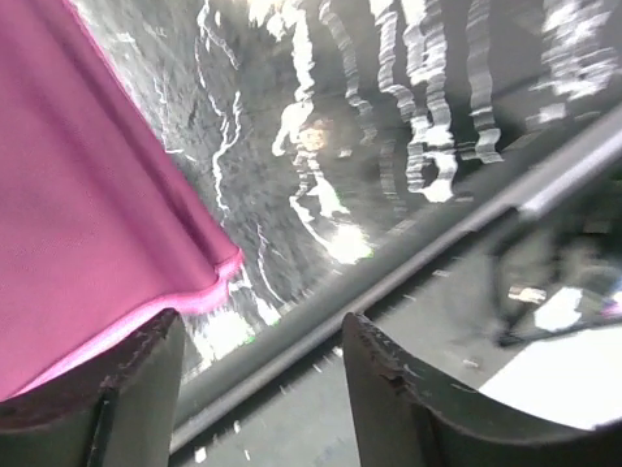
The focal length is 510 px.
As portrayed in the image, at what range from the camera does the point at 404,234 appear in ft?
0.87

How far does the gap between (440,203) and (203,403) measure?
15.6cm

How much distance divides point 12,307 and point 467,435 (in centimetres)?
15.4

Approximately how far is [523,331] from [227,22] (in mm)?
284

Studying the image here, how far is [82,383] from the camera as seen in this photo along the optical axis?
0.09m

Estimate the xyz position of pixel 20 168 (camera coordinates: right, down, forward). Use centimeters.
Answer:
(-8.9, -2.0, 15.0)

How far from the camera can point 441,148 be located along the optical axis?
0.25 metres

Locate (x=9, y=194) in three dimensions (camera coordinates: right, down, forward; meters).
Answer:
(-0.093, -0.012, 0.150)

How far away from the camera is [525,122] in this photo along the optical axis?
0.28 metres

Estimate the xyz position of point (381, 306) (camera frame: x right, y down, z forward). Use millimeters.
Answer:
(38, 39, 274)

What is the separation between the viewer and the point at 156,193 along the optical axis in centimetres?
17.6

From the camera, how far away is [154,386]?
4.19 inches

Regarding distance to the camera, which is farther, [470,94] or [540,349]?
[540,349]

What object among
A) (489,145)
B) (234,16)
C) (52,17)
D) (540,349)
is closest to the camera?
(52,17)

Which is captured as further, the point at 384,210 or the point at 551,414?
the point at 551,414

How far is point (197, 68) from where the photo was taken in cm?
17.4

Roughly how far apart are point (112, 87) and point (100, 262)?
0.193ft

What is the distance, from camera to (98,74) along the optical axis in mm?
155

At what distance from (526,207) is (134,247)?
0.766ft

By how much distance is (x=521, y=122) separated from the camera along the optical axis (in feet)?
0.92

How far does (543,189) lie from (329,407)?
0.18m

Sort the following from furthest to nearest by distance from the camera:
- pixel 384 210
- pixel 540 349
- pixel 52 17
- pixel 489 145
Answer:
pixel 540 349
pixel 489 145
pixel 384 210
pixel 52 17
